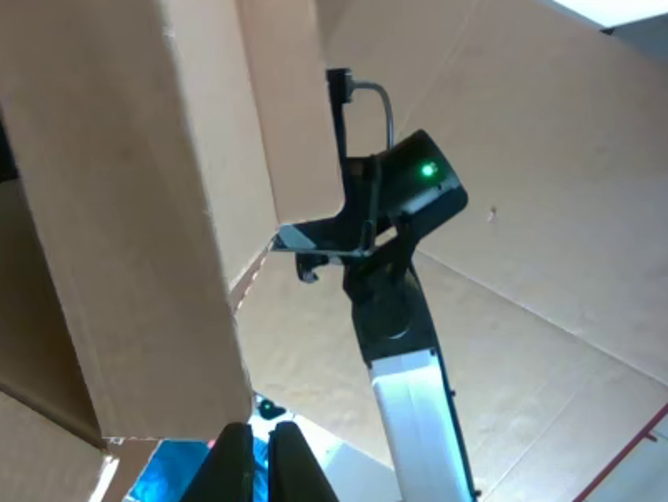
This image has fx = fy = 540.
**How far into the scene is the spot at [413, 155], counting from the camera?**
40.3 centimetres

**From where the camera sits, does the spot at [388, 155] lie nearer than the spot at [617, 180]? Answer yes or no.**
yes

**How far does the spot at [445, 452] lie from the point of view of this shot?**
46.3 centimetres

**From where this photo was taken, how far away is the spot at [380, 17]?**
85.6 centimetres

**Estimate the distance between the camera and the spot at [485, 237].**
92.0 centimetres

